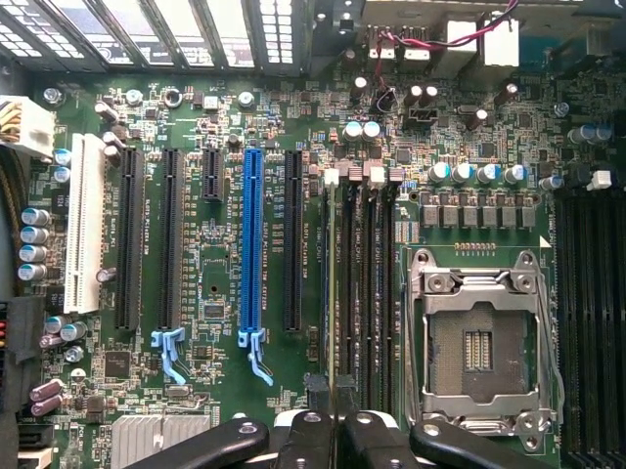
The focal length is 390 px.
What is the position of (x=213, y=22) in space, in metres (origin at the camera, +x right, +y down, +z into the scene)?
(-0.042, -0.092, 0.162)

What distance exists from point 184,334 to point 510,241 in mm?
176

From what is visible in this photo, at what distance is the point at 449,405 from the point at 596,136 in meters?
0.16

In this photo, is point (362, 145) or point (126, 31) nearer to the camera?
point (126, 31)

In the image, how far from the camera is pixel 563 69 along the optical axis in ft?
0.68

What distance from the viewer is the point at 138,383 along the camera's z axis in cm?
19.2

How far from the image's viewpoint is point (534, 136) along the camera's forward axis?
209 millimetres

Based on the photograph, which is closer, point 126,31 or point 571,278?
point 126,31

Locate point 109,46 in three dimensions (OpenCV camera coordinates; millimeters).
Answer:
(-97, -92, 181)

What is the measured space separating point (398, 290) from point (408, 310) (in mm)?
11

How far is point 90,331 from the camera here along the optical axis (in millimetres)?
193

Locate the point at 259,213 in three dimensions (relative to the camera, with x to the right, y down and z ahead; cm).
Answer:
(-2.6, -1.3, 19.3)

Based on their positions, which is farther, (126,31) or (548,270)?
(548,270)

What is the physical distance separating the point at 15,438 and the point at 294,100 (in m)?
0.20

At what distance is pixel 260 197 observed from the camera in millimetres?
194

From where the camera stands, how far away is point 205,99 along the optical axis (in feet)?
0.67

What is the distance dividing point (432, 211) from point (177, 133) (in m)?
0.14

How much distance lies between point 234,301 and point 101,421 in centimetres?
8.8

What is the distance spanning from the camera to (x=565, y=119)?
210 mm

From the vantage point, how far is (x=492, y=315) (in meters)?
0.20

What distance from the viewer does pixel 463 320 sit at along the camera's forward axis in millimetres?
197
